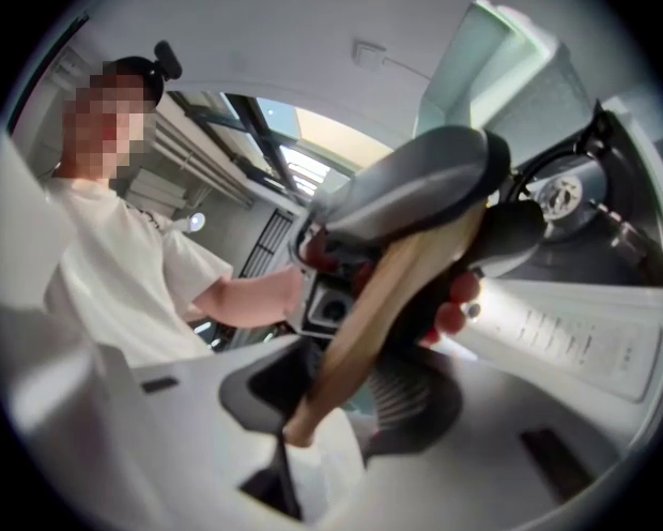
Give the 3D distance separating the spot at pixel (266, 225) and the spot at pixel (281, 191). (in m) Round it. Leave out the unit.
1.58
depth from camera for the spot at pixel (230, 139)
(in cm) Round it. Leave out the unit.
262
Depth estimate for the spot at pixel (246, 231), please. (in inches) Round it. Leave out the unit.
208
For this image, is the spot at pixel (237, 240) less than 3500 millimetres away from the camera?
no
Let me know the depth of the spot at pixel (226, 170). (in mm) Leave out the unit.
3564
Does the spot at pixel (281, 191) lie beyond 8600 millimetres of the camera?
no
